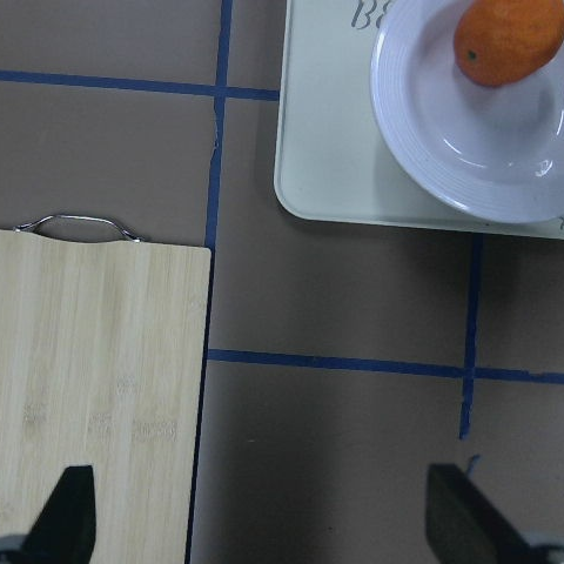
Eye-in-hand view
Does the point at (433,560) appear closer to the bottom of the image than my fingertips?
yes

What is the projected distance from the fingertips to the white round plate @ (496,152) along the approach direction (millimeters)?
about 296 mm

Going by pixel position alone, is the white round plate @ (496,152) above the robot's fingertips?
yes

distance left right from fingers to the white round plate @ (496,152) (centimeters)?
right 21.8 cm

